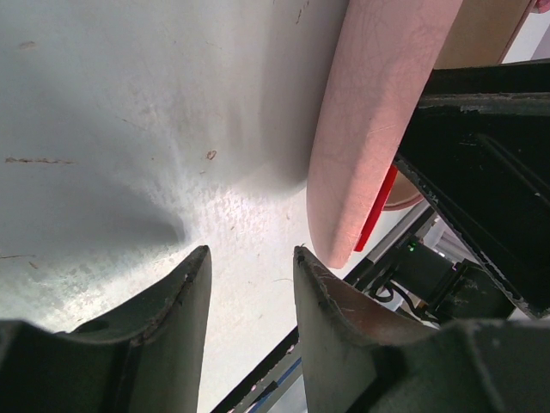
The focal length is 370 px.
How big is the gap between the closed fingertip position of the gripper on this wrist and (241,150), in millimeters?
41

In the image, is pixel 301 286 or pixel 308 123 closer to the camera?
pixel 301 286

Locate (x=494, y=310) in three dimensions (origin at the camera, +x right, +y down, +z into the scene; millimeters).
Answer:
(243, 115, 420)

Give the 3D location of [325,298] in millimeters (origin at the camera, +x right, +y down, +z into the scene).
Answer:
(12, 22, 90)

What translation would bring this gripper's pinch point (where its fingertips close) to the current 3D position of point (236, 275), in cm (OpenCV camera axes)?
(-1.1, 1.9, 5.1)

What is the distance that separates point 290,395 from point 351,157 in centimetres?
45.3

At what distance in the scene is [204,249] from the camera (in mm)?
136

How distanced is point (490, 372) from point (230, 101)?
0.111 metres

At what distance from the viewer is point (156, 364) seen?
2.51 inches

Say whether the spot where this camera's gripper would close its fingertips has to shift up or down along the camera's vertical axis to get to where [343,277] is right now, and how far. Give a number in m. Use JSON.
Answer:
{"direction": "down", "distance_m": 0.055}

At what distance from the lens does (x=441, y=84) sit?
15.8cm

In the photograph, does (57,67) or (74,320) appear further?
(74,320)

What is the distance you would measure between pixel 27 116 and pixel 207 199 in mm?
74

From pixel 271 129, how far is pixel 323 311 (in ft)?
0.294

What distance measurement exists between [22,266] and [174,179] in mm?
51

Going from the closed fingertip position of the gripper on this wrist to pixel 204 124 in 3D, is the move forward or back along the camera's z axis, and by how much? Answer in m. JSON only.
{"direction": "back", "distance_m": 0.027}

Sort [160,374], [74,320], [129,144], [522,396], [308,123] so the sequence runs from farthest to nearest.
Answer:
[308,123], [74,320], [129,144], [160,374], [522,396]

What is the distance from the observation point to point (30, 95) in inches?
3.05

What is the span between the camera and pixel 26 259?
9.8 cm

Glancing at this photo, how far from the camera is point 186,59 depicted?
0.103 m

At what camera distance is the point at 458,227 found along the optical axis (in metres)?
0.123

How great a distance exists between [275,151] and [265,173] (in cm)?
1.1

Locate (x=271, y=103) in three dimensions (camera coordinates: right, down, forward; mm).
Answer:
(-2, -39, 142)

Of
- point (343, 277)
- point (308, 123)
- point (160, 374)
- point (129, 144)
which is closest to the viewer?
point (160, 374)

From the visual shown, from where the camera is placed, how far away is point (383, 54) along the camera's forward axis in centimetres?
10.6

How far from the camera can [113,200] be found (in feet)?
0.362

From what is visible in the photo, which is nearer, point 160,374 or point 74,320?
point 160,374
